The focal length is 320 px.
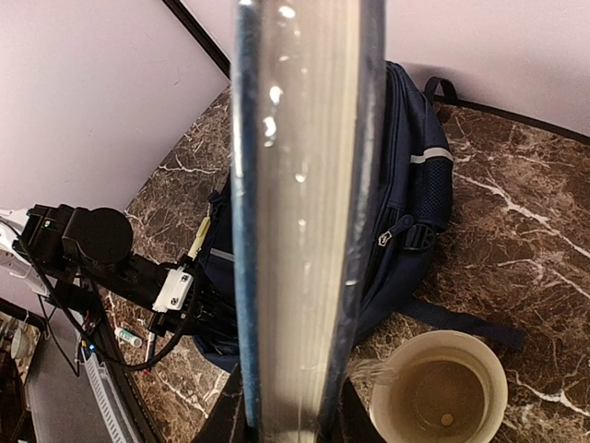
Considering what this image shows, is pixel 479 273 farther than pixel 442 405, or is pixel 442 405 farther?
pixel 479 273

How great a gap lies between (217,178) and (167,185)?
0.617ft

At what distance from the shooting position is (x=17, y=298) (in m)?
0.704

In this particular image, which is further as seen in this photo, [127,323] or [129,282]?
[127,323]

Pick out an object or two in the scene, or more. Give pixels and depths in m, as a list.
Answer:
- book (299, 185): 0.045 m

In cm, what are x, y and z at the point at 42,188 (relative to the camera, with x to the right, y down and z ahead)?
(-66.3, -9.0, 68.0)

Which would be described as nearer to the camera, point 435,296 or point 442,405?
point 442,405

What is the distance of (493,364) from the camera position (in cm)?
16.1

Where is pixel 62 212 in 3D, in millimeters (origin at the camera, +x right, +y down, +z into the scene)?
(-267, -11, 311)

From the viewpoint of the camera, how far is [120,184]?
83.7 cm

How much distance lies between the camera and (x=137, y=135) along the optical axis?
32.45 inches

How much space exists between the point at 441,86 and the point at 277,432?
0.538 metres

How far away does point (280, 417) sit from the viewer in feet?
0.211

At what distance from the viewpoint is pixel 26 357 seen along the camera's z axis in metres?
0.714

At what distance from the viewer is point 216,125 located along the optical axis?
2.593ft

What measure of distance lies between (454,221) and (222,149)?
0.530m

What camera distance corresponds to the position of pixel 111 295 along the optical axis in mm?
652

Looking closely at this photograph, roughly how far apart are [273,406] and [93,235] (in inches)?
10.61
